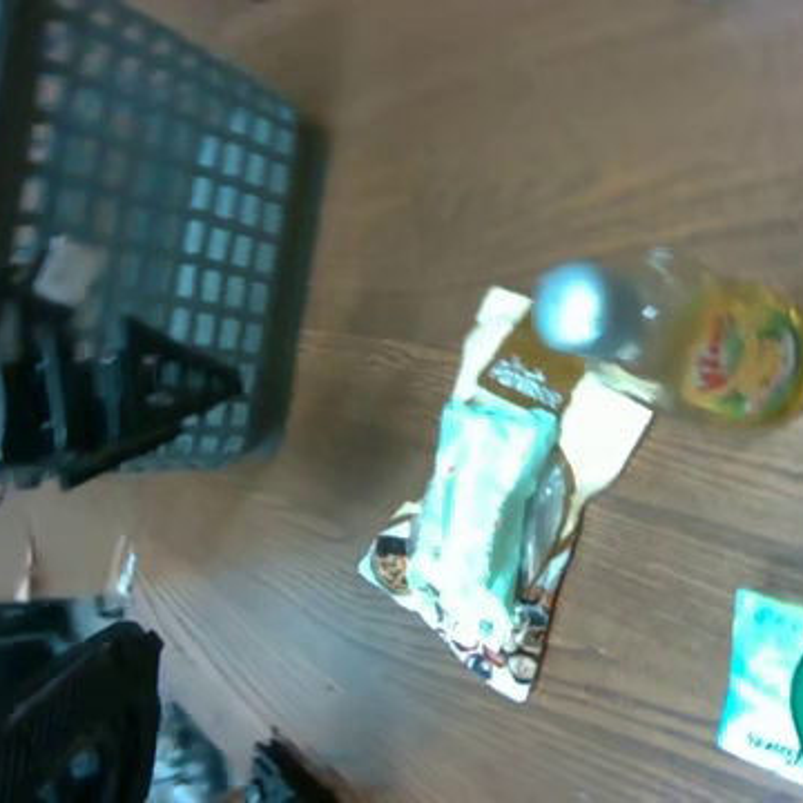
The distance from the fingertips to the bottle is 193 mm.
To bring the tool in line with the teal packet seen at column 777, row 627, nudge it right.
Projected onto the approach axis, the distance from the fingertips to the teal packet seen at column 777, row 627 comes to 172 mm.
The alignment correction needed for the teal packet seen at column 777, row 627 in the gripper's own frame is 116 mm to the right and 149 mm down.
